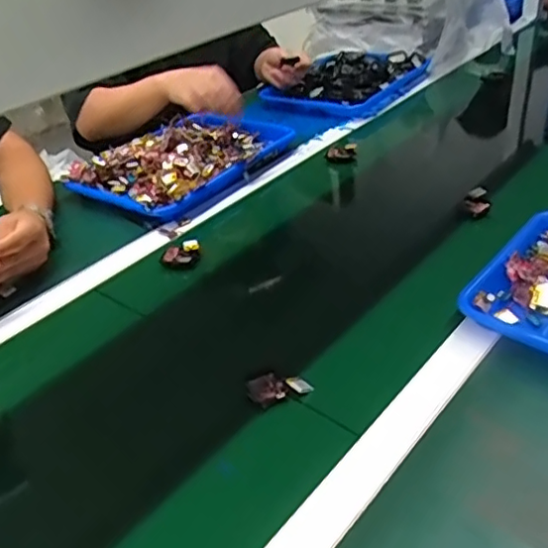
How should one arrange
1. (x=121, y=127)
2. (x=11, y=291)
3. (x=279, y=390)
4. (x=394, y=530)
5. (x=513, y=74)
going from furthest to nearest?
(x=513, y=74)
(x=121, y=127)
(x=11, y=291)
(x=279, y=390)
(x=394, y=530)

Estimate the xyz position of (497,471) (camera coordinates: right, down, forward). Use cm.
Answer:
(17.8, 15.7, 48.9)

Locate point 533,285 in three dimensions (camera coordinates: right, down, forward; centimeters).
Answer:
(27.4, 1.3, 64.8)

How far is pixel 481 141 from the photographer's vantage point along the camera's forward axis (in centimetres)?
177.1

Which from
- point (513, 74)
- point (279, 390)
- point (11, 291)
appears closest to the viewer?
point (279, 390)

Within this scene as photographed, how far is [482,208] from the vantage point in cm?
81.7

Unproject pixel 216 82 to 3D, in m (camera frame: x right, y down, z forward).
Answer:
(-0.089, -0.295, 0.949)

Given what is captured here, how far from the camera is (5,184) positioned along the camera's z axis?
93.4 centimetres

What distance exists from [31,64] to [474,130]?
1.16 metres

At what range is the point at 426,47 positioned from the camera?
4.299ft

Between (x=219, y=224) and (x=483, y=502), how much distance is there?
1.931 feet

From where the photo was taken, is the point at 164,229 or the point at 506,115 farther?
the point at 506,115

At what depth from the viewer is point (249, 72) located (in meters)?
1.46

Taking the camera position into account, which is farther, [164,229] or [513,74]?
[513,74]

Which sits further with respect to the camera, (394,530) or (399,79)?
(399,79)

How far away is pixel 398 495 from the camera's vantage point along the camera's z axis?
18.65 inches

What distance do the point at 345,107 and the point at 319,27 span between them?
37.9 centimetres

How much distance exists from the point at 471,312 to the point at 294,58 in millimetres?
690

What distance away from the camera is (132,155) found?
0.99 m

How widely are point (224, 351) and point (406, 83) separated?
2.246 ft

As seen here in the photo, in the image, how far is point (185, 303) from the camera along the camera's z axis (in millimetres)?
1350

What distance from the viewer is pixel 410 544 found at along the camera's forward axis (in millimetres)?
449

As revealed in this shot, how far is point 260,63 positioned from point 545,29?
3.276 feet
